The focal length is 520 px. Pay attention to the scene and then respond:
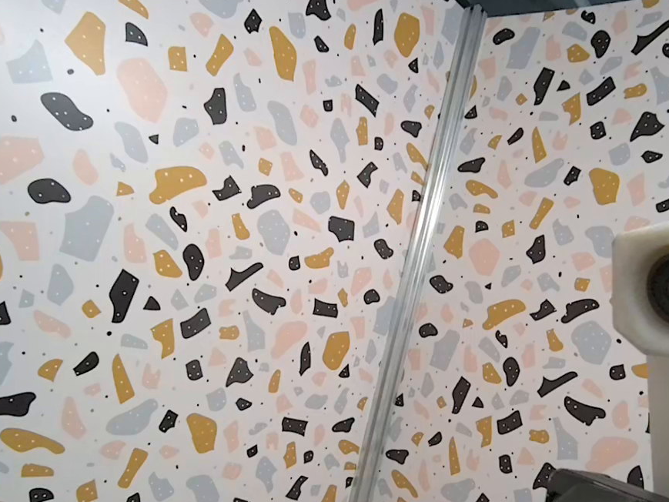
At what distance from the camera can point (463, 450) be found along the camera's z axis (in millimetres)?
796

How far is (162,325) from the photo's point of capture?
67.7 centimetres

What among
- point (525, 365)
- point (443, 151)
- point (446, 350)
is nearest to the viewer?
point (525, 365)

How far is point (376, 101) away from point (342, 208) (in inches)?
6.84

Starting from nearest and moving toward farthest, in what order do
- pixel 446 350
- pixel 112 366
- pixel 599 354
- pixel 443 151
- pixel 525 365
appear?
pixel 112 366
pixel 599 354
pixel 525 365
pixel 446 350
pixel 443 151

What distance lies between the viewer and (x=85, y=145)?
24.45 inches

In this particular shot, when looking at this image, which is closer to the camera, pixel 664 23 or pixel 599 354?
pixel 599 354

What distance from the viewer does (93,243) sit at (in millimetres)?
625

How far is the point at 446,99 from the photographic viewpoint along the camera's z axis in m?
0.99

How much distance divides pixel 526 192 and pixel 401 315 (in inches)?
11.41

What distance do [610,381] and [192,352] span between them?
57.7 centimetres

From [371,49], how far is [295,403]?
0.54m

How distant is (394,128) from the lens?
3.015 ft

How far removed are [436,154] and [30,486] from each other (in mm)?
781

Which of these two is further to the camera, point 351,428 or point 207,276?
point 351,428

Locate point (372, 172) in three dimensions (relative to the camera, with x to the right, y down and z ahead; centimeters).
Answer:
(6.8, -11.5, 89.3)

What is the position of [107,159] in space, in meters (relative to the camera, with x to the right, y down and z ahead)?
(-0.255, -0.089, 0.634)

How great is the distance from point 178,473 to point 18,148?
16.18 inches

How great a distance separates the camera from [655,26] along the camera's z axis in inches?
31.34

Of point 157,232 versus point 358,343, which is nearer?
point 157,232

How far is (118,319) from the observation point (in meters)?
0.64

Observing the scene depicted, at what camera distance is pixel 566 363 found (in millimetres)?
723

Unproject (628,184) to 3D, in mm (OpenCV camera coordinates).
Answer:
(431, -87, 748)
